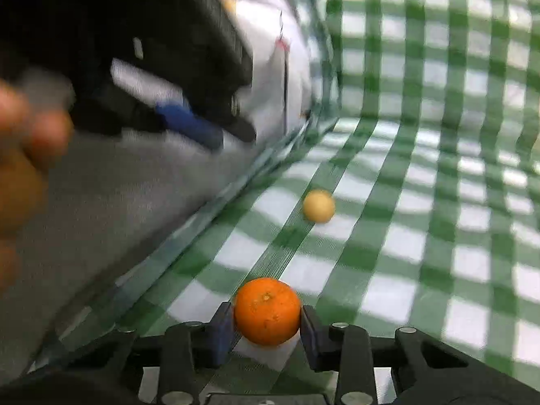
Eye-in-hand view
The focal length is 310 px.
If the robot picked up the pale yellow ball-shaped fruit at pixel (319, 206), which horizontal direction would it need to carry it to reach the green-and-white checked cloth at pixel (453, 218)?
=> right
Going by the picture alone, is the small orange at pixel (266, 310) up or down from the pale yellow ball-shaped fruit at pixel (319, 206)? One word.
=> down
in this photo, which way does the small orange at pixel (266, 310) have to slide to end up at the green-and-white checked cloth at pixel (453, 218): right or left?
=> right
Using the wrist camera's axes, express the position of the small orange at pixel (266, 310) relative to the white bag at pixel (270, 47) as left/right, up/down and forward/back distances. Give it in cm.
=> left 0.3, down 24.2 and back 16.1
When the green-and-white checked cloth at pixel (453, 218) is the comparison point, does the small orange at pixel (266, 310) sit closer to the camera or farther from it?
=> closer
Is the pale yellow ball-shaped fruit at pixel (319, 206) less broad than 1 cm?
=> no
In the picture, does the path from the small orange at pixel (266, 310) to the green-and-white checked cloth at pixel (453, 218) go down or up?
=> up
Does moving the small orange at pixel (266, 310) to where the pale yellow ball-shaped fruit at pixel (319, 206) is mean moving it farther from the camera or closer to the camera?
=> farther
